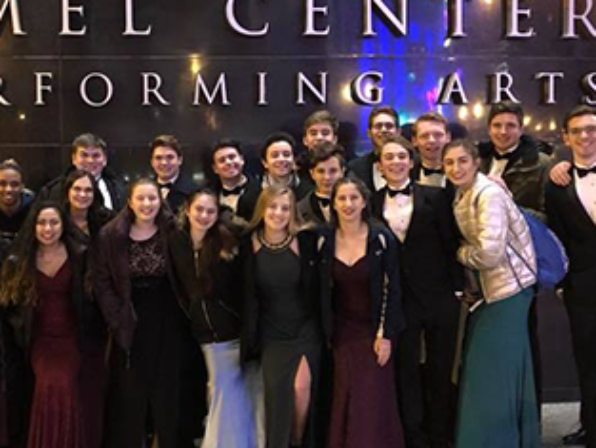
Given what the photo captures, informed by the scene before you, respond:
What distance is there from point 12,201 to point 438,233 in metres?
2.98

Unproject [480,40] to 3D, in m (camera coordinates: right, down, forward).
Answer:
(1.57, -1.58, 7.57)

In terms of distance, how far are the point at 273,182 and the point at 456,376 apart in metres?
1.79

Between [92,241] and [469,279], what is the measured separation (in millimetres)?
2409

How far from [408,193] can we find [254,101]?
2316 mm

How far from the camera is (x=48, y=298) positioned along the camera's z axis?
516 cm

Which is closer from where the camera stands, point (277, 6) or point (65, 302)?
point (65, 302)

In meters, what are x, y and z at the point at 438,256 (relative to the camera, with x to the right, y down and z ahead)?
(0.86, 0.20, 5.34)

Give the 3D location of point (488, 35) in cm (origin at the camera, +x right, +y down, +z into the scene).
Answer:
(163, -163, 758)

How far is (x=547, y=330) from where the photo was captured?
770cm

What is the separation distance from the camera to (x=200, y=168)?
284 inches

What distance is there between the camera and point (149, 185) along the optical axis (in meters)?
5.21

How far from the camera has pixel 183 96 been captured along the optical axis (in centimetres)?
714

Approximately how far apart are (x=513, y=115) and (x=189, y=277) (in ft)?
8.12

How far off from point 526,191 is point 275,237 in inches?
72.7

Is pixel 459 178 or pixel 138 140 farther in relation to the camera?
pixel 138 140

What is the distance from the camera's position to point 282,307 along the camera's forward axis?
507 cm

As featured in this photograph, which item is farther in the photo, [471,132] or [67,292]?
[471,132]

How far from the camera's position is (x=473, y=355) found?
543 cm

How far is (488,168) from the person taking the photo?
619 centimetres

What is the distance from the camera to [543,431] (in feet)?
21.3
